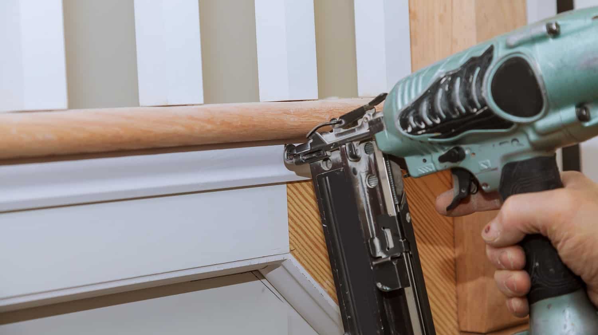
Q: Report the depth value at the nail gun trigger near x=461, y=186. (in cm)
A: 53.9 cm
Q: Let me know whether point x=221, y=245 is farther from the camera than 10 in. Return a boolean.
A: true
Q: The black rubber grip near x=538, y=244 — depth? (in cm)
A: 49.0 cm
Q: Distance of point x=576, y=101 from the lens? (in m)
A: 0.443 m
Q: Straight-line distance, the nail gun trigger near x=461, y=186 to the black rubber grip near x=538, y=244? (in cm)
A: 8.1 cm
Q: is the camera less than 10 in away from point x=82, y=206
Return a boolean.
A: false
